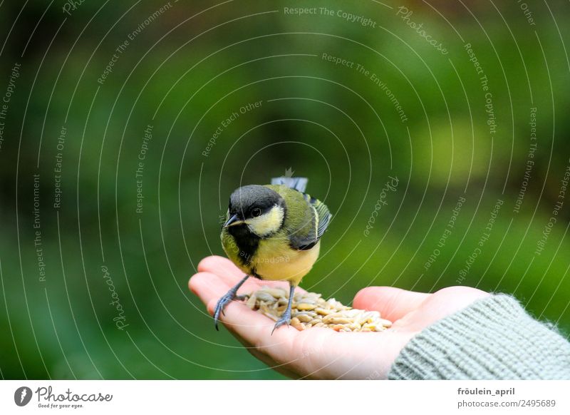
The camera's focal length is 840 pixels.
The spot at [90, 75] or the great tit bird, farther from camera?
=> The spot at [90, 75].
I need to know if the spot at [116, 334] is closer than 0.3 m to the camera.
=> Nope.
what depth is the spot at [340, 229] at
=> Approx. 0.509 m.
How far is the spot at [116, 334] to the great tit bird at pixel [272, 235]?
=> Approx. 0.126 m.
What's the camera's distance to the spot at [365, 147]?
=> Approx. 0.526 m.
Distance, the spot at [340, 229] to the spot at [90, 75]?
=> Approx. 0.181 m.
